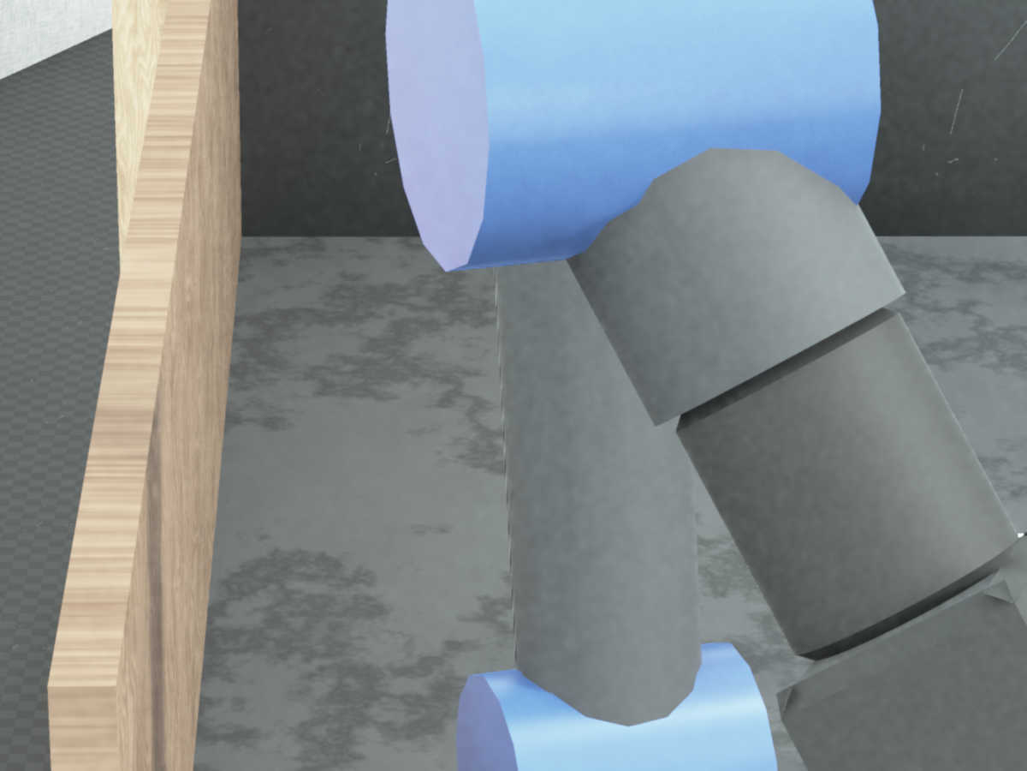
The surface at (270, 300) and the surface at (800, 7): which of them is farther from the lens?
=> surface at (270, 300)
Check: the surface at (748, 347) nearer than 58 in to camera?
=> yep
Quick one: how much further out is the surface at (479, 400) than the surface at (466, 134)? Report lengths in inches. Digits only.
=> 43.9
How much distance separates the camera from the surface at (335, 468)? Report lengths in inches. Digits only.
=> 68.9
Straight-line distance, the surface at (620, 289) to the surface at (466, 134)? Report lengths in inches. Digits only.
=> 1.8
